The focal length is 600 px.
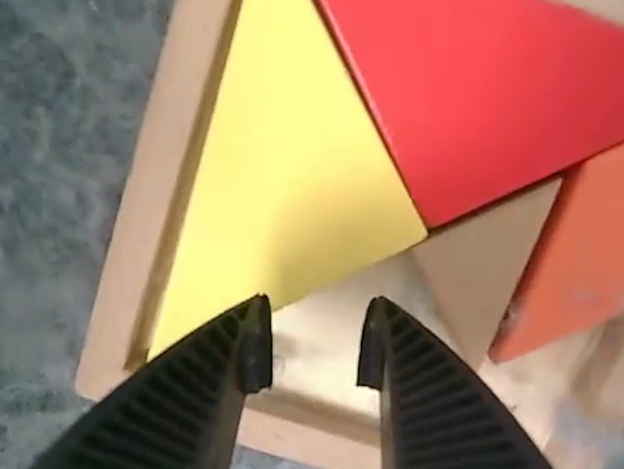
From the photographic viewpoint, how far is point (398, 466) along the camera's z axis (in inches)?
3.33

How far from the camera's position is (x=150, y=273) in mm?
129

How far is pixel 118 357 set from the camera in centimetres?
13.5

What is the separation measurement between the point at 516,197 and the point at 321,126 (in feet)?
0.139

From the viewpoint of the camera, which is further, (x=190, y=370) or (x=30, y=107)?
(x=30, y=107)

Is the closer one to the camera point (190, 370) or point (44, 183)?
point (190, 370)

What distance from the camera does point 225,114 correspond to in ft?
0.388

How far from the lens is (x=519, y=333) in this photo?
13.0 centimetres

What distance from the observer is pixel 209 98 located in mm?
119

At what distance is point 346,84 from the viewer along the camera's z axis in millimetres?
116

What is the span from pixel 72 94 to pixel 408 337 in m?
0.085

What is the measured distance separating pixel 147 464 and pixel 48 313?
0.070 metres

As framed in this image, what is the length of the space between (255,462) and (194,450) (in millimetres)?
70

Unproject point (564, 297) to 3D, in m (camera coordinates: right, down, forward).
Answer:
(0.054, 0.013, 0.128)

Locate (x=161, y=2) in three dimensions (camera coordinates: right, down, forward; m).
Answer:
(-0.031, -0.047, 0.122)

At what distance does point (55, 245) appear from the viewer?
137 millimetres
